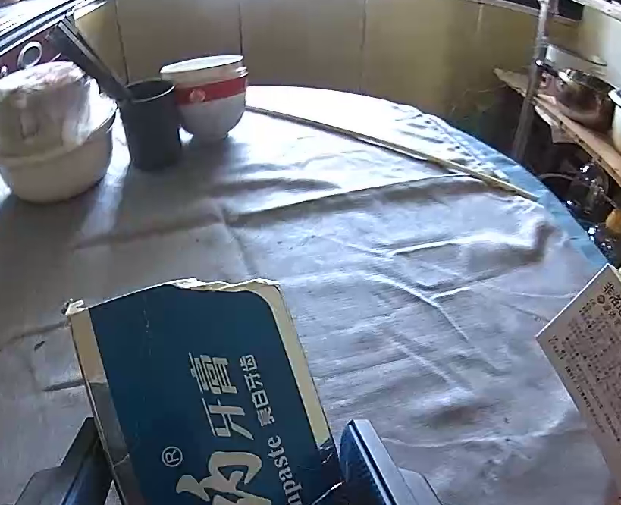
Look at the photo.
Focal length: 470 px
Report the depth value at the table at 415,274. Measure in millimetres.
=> 455
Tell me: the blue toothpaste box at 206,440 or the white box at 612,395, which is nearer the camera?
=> blue toothpaste box
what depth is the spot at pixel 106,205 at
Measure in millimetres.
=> 522
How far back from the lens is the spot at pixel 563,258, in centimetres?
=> 48.2
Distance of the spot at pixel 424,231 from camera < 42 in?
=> Yes
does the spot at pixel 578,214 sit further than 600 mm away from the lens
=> Yes
